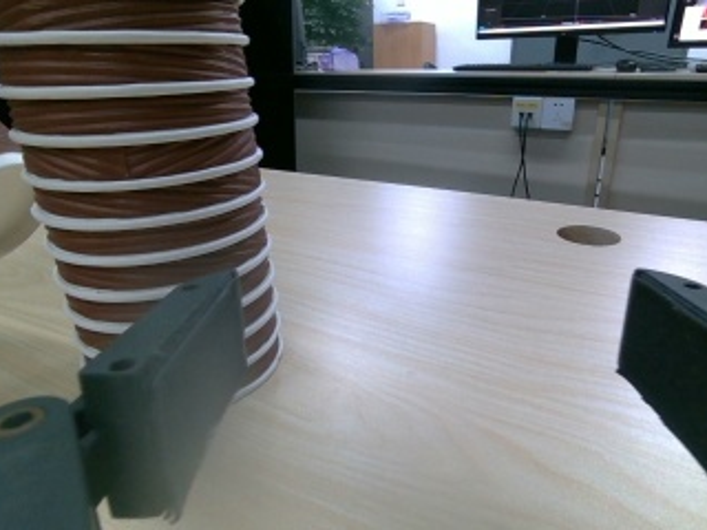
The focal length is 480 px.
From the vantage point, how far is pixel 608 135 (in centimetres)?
126.2

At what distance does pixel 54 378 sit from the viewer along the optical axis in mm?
235

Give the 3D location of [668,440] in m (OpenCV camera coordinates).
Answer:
(0.120, 0.067, 0.173)

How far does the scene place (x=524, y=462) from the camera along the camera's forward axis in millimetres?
169

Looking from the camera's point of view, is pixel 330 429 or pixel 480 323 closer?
pixel 330 429

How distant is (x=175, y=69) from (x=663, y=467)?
216mm

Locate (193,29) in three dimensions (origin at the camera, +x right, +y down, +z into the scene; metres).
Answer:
(-0.052, -0.077, 0.161)

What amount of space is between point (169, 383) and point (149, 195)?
114 millimetres

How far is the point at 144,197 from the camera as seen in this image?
0.554 feet

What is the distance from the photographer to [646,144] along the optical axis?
122.0 cm

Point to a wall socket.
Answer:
(542, 109)

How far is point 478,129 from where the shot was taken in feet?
4.773

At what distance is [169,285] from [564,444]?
0.159 meters

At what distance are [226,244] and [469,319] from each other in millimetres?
144

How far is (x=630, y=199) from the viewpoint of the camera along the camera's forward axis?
1287 millimetres

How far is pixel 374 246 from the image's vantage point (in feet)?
1.239

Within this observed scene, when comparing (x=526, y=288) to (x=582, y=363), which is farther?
(x=526, y=288)

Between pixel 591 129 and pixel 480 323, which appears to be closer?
pixel 480 323
